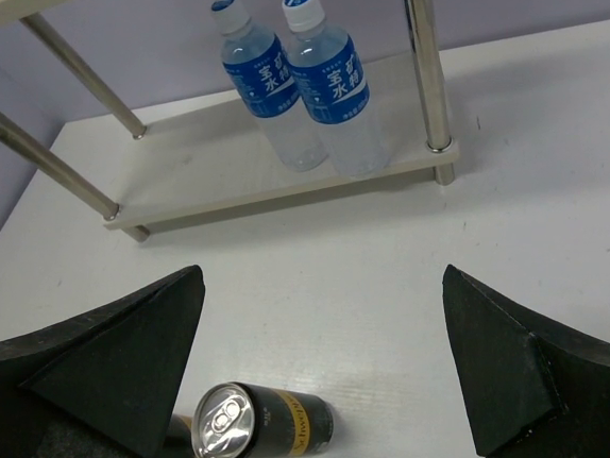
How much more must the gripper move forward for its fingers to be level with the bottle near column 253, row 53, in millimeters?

Close to 295 mm.

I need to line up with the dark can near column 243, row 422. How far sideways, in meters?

0.060 m left to line up with the dark can near column 243, row 422.

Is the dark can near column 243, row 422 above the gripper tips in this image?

No.

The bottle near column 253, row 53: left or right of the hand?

Hmm, left.

